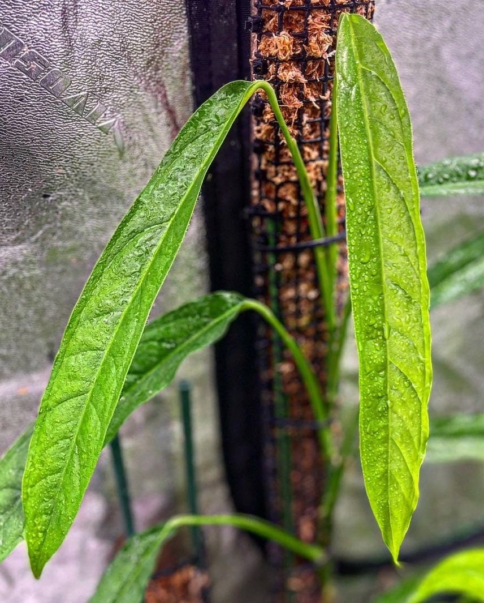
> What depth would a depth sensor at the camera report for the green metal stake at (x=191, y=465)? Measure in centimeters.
65.2
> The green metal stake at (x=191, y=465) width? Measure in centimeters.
0.8
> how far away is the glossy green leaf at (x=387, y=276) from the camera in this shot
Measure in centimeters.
39.9
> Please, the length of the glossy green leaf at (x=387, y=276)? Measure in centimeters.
27.5
